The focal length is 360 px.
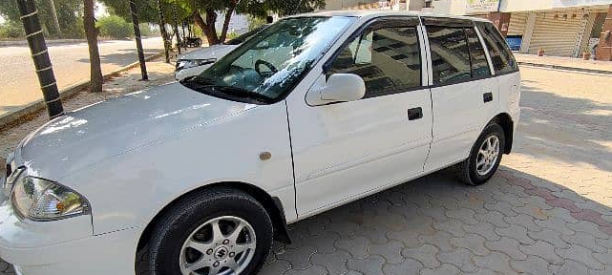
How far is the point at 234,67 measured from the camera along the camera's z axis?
2.83 meters

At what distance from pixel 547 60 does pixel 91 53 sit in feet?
67.6

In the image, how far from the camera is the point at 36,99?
7480 mm

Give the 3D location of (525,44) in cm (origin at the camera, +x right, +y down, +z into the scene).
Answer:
(1513, -640, 2423)

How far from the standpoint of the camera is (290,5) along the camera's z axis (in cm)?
1255

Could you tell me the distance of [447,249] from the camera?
266 cm

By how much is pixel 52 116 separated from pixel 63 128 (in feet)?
6.35

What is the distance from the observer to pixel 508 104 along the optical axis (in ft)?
11.6

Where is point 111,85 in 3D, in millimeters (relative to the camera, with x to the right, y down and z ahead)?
(-5364, -1427, 10590)

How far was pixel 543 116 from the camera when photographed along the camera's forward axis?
692 centimetres

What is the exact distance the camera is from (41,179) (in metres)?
1.82

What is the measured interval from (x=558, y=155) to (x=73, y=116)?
5.40 m

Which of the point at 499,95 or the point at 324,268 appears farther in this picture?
the point at 499,95

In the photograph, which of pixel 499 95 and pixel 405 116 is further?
pixel 499 95

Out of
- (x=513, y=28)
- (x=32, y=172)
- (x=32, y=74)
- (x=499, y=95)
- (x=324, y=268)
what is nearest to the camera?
(x=32, y=172)

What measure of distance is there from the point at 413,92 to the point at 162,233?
194 cm

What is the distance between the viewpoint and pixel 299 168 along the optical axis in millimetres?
2240

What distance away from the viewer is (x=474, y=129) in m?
3.24

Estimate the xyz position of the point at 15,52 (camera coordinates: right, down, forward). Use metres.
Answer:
(-14.15, -4.11, 19.13)

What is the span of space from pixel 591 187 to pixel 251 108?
382 centimetres

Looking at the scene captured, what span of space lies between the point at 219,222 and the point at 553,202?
3.20 m

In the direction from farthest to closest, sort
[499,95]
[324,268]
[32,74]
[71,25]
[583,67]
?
[71,25] → [583,67] → [32,74] → [499,95] → [324,268]

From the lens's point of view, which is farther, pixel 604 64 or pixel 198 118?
pixel 604 64
